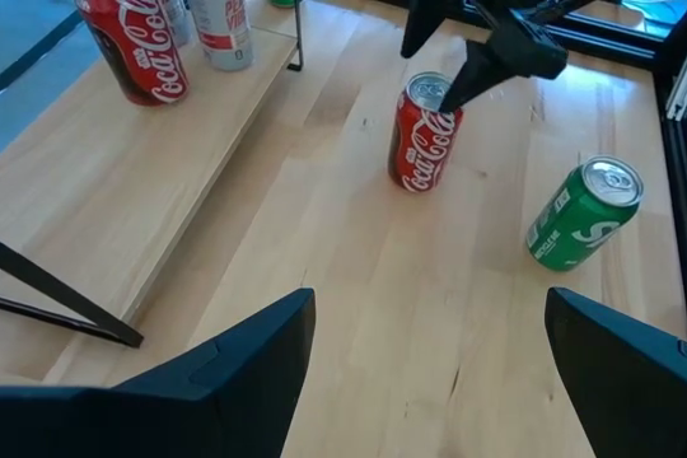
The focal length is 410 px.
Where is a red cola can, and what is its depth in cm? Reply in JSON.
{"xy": [425, 129], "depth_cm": 39.0}
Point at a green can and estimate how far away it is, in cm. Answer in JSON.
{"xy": [592, 205], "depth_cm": 34.8}
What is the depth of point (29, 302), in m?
0.33
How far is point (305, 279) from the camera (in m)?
0.41
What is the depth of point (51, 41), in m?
1.83
